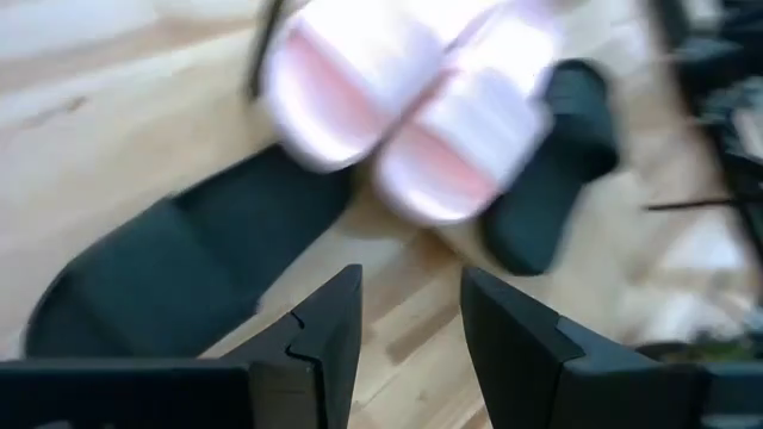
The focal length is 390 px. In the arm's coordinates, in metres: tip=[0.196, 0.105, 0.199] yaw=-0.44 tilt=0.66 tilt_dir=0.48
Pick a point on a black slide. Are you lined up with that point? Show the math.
Black slide: at (162, 286)
Where the gripper would land, going straight down: (281, 283)
Offset right in the image ≈ -0.078 m
Offset up in the image ≈ -0.001 m
Image right, in the arm's axes = (cos(yaw), sin(yaw)) = (cos(-0.44), sin(-0.44)) = (0.905, -0.426)
Image up, in the arm's axes = (-sin(yaw), cos(yaw)) = (0.426, 0.905)
Move = offset right · image right + offset up · image up = -0.078 · (0.905, -0.426) + (-0.001) · (0.426, 0.905) = (-0.071, 0.032) m
Target = tip + move = (0.196, 0.105) + (-0.071, 0.032) = (0.125, 0.137) m
Length of the move = √((-0.071)² + 0.032²) = 0.078 m
Lined up (within 0.02 m)? 0.078 ≥ 0.02, so no
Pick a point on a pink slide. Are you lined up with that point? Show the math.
Pink slide: at (383, 73)
Where the gripper would land, going straight down: (281, 283)
Offset right in the image ≈ 0.044 m
Offset up in the image ≈ 0.137 m
Image right, in the arm's axes = (cos(yaw), sin(yaw)) = (cos(-0.44), sin(-0.44)) = (0.905, -0.426)
Image up, in the arm's axes = (-sin(yaw), cos(yaw)) = (0.426, 0.905)
Move = offset right · image right + offset up · image up = 0.044 · (0.905, -0.426) + 0.137 · (0.426, 0.905) = (0.098, 0.105) m
Target = tip + move = (0.196, 0.105) + (0.098, 0.105) = (0.294, 0.210) m
Length of the move = √(0.098² + 0.105²) = 0.144 m
Lined up (within 0.02 m)? 0.144 ≥ 0.02, so no
